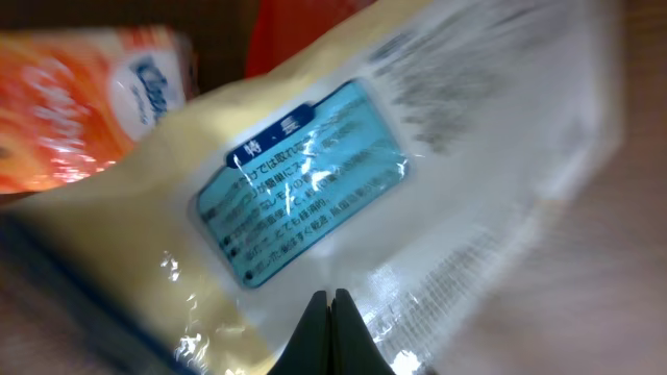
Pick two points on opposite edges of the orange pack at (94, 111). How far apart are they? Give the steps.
Actual size ≈ 4.9 cm
Edges: (92, 29), (97, 171)
Size in the image = √((97 - 92)² + (171 - 29)²) = 142 px
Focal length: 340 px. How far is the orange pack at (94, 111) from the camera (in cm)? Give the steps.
Depth = focal length × actual size / size in the image = 340 × 4.9 / 142 = 11.7 cm
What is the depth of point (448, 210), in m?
0.186
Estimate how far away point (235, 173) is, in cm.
14.7
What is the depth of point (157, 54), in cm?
11.9
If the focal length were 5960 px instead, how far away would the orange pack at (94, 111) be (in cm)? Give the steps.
Depth = focal length × actual size / size in the image = 5960 × 4.9 / 142 = 205.7 cm
